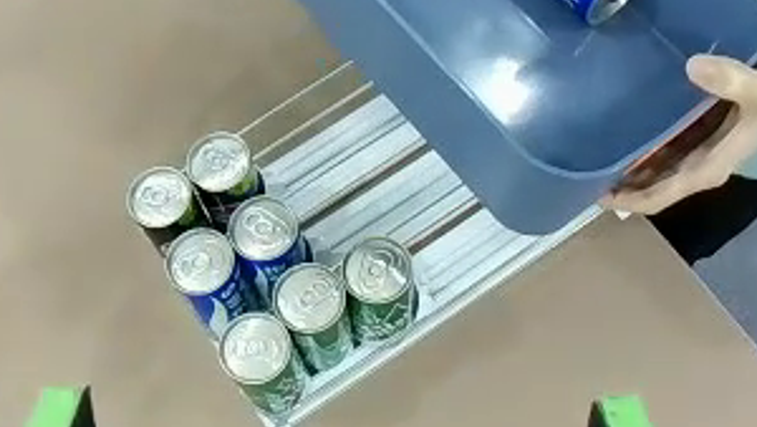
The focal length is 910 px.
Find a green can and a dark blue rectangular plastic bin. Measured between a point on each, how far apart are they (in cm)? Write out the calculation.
Green can: pixel (256, 352), depth ≈ 62.6 cm
Dark blue rectangular plastic bin: pixel (536, 102), depth ≈ 57.1 cm
Offset in the image plane ≈ 25.1 cm
Depth offset = 62.6 - 57.1 = 5.5 cm
Distance = √(offset in the image plane² + depth offset²) = √(25.1² + 5.5²) = 25.7 cm
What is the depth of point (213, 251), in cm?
65.9
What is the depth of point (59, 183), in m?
0.865
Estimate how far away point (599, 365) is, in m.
0.733
